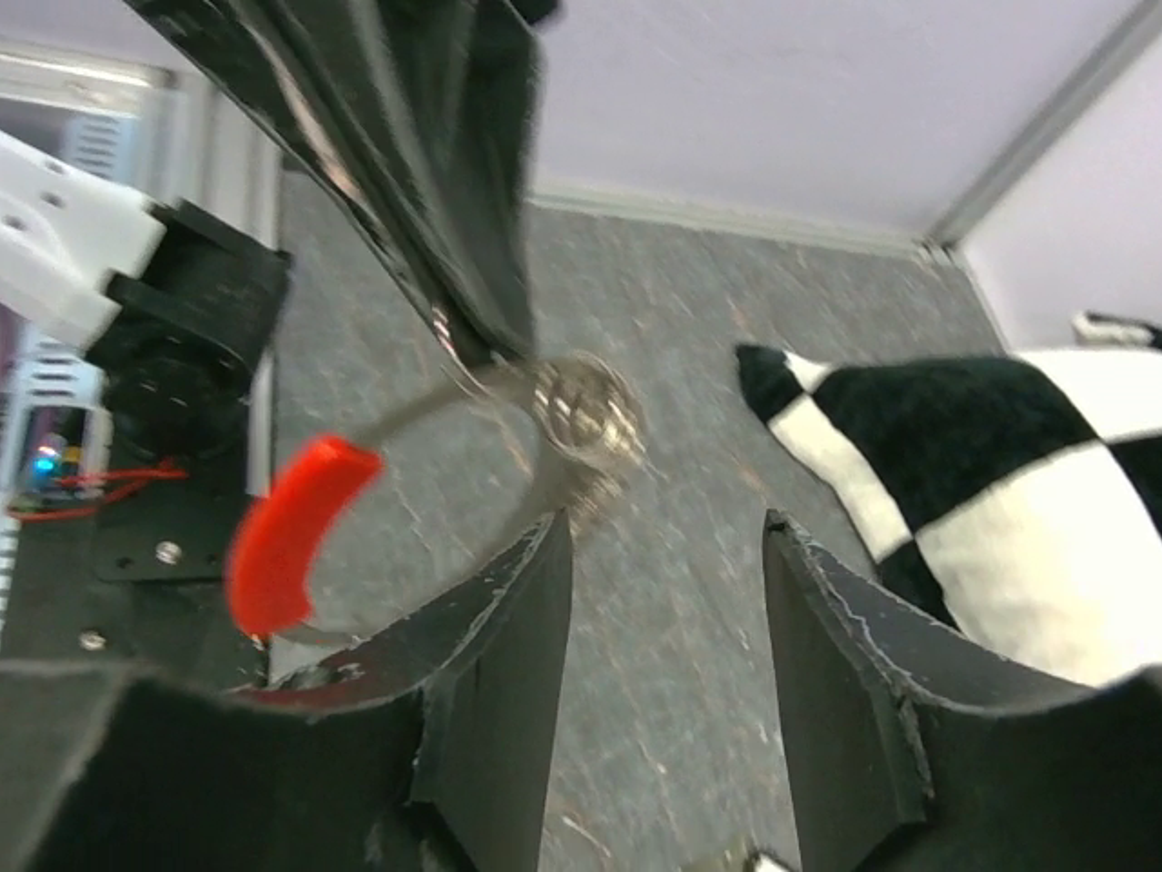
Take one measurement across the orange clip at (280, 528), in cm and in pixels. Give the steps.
True size ≈ 1.6 cm
Edges: (247, 512), (318, 547)
Apparent size = sqrt((318 - 247)^2 + (547 - 512)^2) = 79 px
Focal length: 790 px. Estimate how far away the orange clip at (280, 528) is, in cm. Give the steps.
Distance = focal length * true size / apparent size = 790 * 1.6 / 79 = 16.0 cm
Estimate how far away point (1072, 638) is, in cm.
48.8
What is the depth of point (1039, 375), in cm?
55.7
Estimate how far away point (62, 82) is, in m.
0.545
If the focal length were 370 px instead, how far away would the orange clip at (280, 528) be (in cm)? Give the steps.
Distance = focal length * true size / apparent size = 370 * 1.6 / 79 = 7.5 cm
